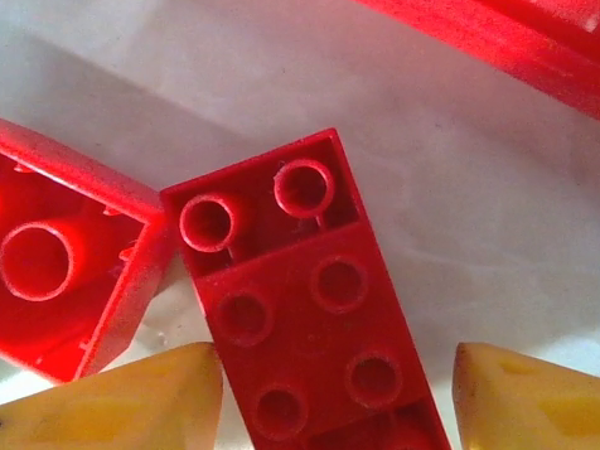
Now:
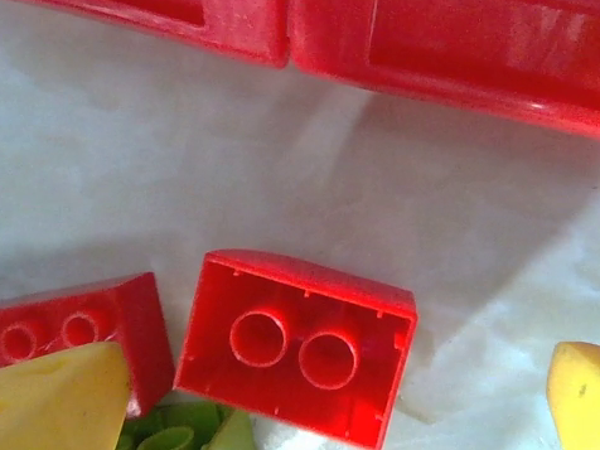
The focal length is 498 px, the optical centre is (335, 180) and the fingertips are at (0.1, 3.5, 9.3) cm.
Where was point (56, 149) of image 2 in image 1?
out of view
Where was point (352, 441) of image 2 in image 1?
[43, 372]
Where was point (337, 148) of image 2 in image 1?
[142, 16]
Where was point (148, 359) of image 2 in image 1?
out of view
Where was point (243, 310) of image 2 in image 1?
out of view
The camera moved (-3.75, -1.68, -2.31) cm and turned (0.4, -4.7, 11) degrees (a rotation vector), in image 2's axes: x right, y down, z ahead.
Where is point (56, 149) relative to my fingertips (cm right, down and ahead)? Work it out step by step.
Same point in image 1: out of view, so can't triangulate
Depth ≈ 13.6 cm
Right of the camera = (x - centre x) * depth / focal length = (56 - 335) * 13.6 / 498 = -7.6 cm
Down from the camera = (y - centre y) * depth / focal length = (149 - 180) * 13.6 / 498 = -0.8 cm
Offset = (right, down, depth) - fingertips = (-7.6, -0.8, 13.6) - (0.1, 3.5, 9.3) = (-7.7, -4.3, 4.3) cm
Would the fingertips close on that exact spot? no
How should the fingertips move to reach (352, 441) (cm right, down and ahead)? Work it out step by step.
Same point in image 1: (43, 372)
Lens distortion: small
Corrected for the turn = (43, 372) rotated by (-0.4, 4.7, -11) degrees = (134, 415)
Parallax in x = 134 - 352 = -218 px
Pixels from centre = 134 - 335 = -201 px
Depth = (focal length * move right - pixels from centre * move ahead) / parallax = (498 * (-3.75) - (-201) * (-2.31)) / (-218) = (-1867.5 - 464.31) / (-218) = -2331.81 / (-218) = 10.7 cm
Right of the camera = (x - centre x) * depth / focal length = (352 - 335) * 10.7 / 498 = 0.4 cm
Down from the camera = (y - centre y) * depth / focal length = (441 - 180) * 10.7 / 498 = 5.6 cm
Offset = (right, down, depth) - fingertips = (0.4, 5.6, 10.7) - (0.1, 3.5, 9.3) = (0.3, 2.1, 1.4) cm
Would the fingertips close on that exact spot? no
